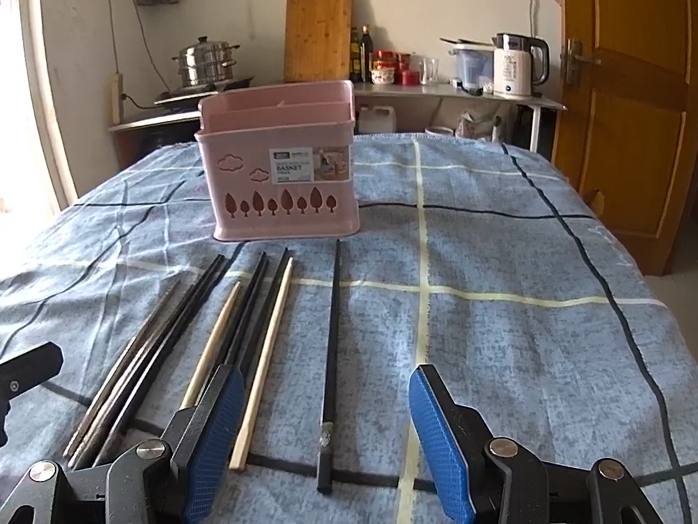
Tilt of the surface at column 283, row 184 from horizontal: 86 deg
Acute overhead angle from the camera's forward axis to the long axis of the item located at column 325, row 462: 2 deg
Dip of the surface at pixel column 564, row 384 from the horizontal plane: 0 deg
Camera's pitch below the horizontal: 32 deg
